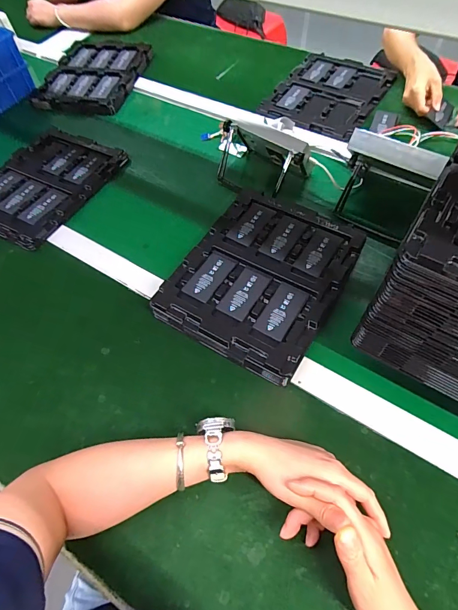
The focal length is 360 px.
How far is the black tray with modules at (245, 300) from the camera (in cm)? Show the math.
Edges: (306, 208), (222, 356)
Physical size ≈ 25.4 cm
Size in pixels = √((306 − 222)² + (356 − 208)²) = 170 px
Depth = focal length × physical size ÷ size in pixels = 360 × 25.4 ÷ 170 = 53.8 cm
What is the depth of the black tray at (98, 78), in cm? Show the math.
Edges: (30, 101), (151, 47)
Physical size ≈ 32.7 cm
Size in pixels = √((151 − 30)² + (101 − 47)²) = 133 px
Depth = focal length × physical size ÷ size in pixels = 360 × 32.7 ÷ 133 = 88.5 cm
